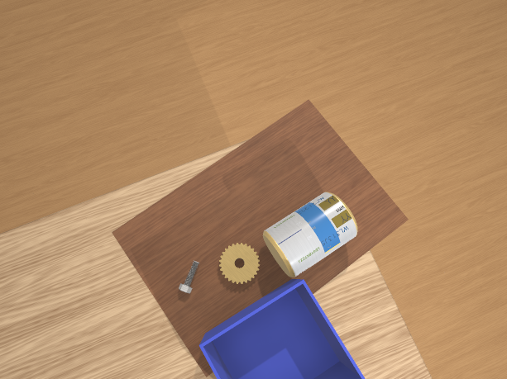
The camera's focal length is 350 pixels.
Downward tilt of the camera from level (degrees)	76
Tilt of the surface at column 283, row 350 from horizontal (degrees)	0
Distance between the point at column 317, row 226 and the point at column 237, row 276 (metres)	0.132
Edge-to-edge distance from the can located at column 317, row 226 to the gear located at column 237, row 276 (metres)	0.018
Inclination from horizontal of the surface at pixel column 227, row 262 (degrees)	0
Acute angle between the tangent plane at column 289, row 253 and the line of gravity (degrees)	80
